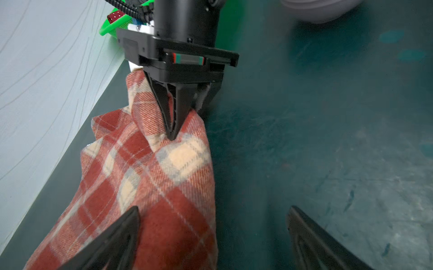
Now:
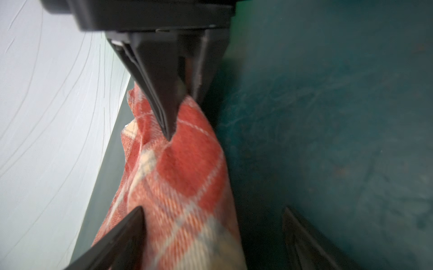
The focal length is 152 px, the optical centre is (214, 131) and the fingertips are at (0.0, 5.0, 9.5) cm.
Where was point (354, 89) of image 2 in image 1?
[296, 121]
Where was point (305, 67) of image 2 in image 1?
[271, 103]
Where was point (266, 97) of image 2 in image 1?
[246, 118]
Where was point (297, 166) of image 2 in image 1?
[262, 162]
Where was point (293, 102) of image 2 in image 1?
[262, 123]
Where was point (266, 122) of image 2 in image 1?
[244, 133]
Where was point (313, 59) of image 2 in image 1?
[276, 99]
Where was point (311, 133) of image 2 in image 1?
[271, 143]
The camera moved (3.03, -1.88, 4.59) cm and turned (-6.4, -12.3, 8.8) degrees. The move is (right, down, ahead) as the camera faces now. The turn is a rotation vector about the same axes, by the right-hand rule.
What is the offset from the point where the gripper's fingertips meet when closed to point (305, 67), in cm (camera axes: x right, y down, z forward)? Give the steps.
In image 1: (271, 103)
Lens distortion: small
Corrected for the turn = (271, 103) rotated by (6.4, 12.3, -8.8) degrees = (307, 68)
Parallax in x = 307 - 305 = 2 px, too small to triangulate
Estimated depth ≈ 11.1 cm
Right of the camera ≈ 6.6 cm
Down from the camera ≈ -4.4 cm
Offset = (right, down, depth) - fingertips = (6.6, -4.4, 11.1) - (0.0, 5.0, 9.5) = (6.6, -9.4, 1.6) cm
If I closed now, would that point be between the fingertips? no
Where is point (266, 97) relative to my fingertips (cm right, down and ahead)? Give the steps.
In image 1: (246, 118)
Lens distortion: small
Corrected for the turn = (246, 118) rotated by (6.4, 12.3, -8.8) degrees = (279, 91)
Parallax in x = 279 - 266 = 13 px
Pixels from centre = 279 - 214 = 65 px
Depth = (focal length × move right - pixels from centre × move ahead) / parallax = (152 × 3.03 - 65 × 4.59) / 13 = (460.56 - 298.35) / 13 = 162.21 / 13 = 12.5 cm
Right of the camera ≈ 4.3 cm
Down from the camera ≈ -2.6 cm
Offset = (right, down, depth) - fingertips = (4.3, -2.6, 12.5) - (0.0, 5.0, 9.5) = (4.3, -7.6, 3.0) cm
If I closed now, would that point be between the fingertips? no
